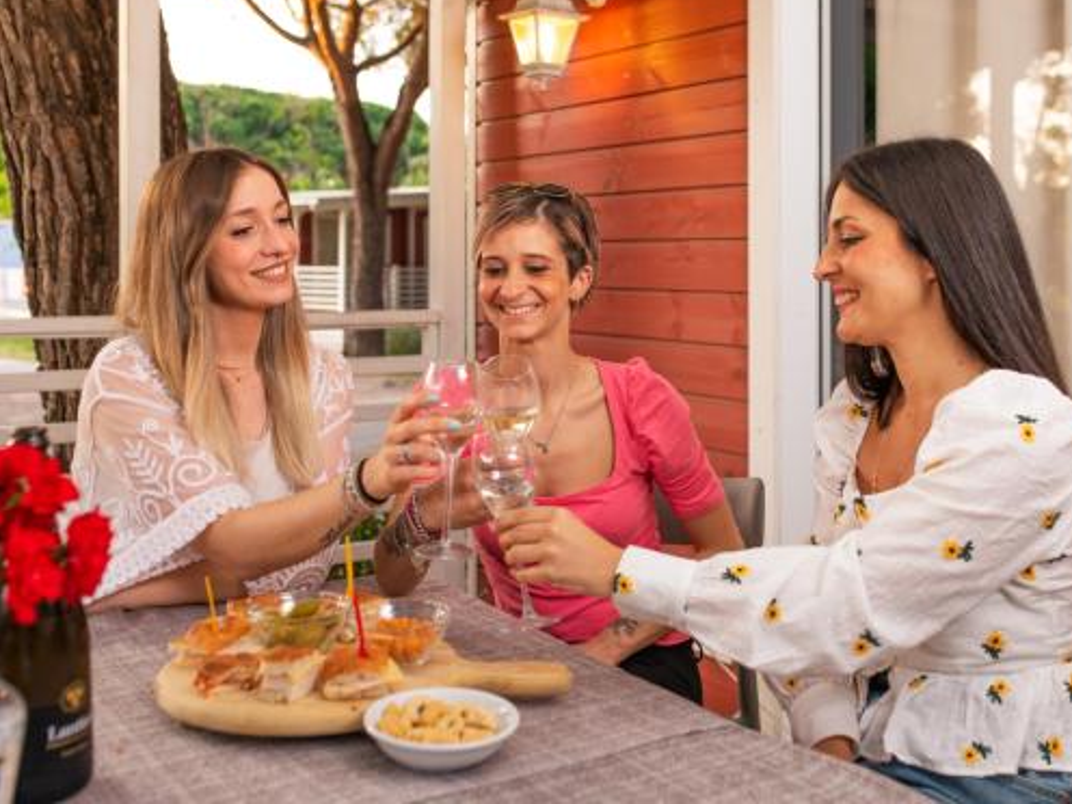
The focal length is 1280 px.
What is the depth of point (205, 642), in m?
1.50
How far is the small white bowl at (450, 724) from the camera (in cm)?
124.1
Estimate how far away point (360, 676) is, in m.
1.39
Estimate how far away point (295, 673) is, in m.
1.35
